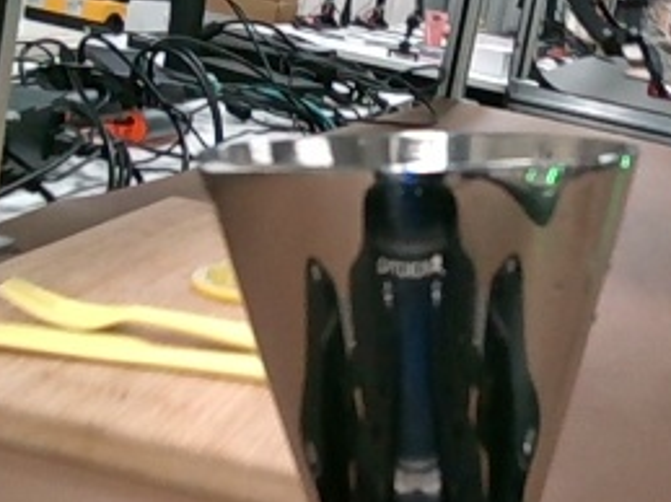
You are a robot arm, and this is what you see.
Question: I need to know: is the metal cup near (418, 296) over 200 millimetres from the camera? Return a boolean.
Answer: False

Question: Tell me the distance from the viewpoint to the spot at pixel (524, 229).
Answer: 9.7 centimetres

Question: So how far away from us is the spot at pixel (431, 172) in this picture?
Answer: 9.5 centimetres

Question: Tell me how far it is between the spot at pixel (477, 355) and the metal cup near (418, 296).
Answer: 0.9 centimetres

